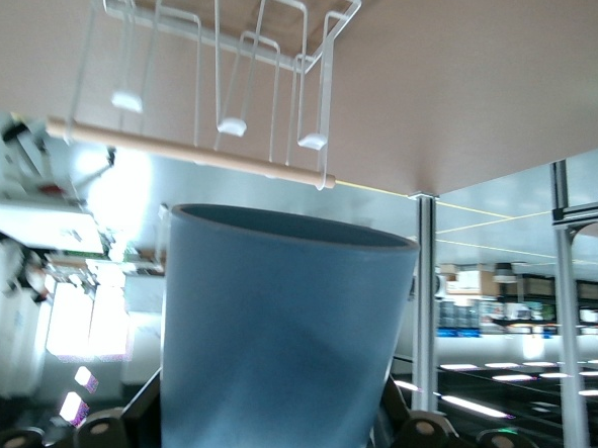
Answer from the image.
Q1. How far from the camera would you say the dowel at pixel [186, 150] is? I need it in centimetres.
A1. I'd estimate 33.5 cm.

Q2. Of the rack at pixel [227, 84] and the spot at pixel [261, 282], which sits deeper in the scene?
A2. The rack at pixel [227, 84].

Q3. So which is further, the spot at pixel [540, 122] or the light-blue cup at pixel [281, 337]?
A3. The farther one is the spot at pixel [540, 122].

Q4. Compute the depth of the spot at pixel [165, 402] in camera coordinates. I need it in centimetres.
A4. The depth is 11.2 cm.

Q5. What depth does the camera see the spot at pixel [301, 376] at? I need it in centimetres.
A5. About 9.7 cm from the camera.

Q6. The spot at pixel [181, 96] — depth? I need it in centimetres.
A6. 58.6 cm, roughly.

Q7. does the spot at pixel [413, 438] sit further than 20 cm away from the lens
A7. no

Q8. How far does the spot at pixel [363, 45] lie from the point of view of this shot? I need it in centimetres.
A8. 44.7 cm, roughly.

